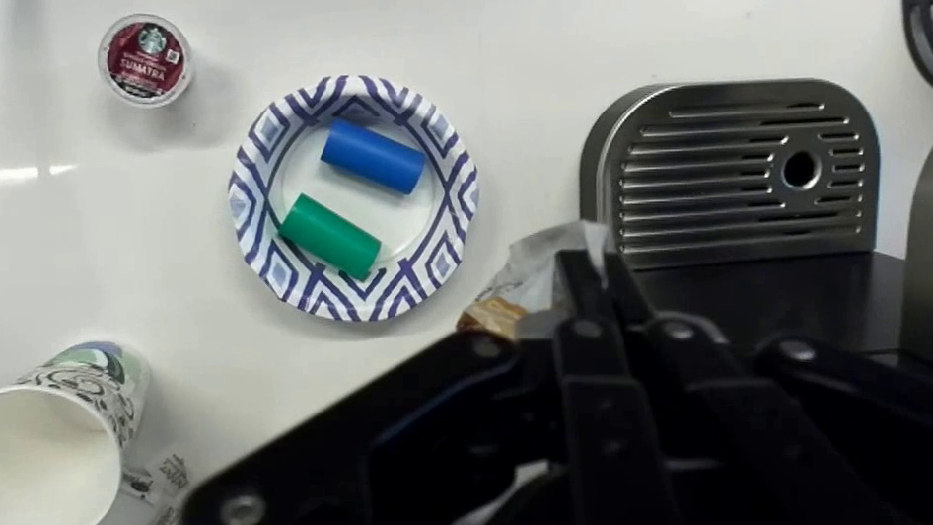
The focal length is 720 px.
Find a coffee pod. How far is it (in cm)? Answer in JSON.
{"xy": [146, 59], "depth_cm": 39.9}
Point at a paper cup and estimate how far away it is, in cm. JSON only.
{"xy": [32, 466], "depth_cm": 41.2}
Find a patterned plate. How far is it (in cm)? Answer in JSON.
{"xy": [452, 263], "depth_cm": 45.6}
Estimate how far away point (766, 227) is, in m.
0.483
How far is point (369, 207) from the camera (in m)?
0.471
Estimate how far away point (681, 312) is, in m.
0.391
